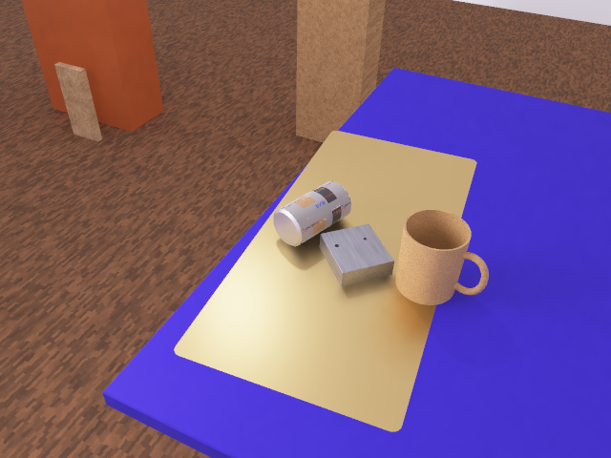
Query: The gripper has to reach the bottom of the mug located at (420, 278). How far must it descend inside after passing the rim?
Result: 4.0 inches.
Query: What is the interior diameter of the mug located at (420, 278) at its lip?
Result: 3.4 inches.
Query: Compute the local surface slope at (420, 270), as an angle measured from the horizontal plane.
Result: 89 deg.
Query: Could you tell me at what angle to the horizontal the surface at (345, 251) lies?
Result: 0 deg.
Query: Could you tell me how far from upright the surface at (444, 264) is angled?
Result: 1 deg.
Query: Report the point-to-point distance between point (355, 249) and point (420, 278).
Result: 4.7 inches.
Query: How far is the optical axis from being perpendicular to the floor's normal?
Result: 40 deg.
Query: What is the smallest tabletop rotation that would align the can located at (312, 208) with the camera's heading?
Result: 45 deg.
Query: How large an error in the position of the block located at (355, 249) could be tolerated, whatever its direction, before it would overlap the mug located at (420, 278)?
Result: 0.2 inches.
